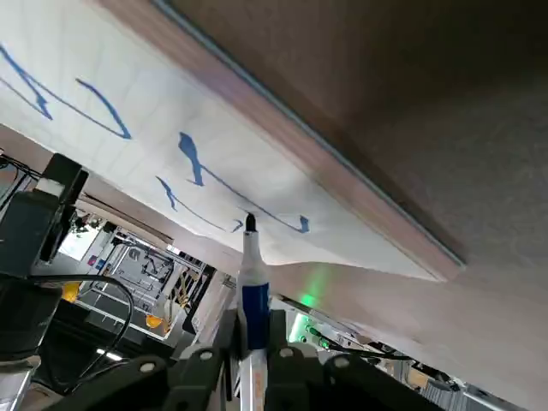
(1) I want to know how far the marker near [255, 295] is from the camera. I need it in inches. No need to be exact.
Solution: 5 inches or so.
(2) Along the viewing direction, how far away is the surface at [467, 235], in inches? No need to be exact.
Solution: It's about 4 inches away.
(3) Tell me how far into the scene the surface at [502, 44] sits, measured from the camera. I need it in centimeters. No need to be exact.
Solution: Approximately 4 centimeters.
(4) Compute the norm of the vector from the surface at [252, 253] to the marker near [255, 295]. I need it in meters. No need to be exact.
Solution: Around 0.02 meters, point to point.
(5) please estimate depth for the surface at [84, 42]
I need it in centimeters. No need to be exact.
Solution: Approximately 7 centimeters.
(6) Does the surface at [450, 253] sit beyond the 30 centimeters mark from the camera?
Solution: no
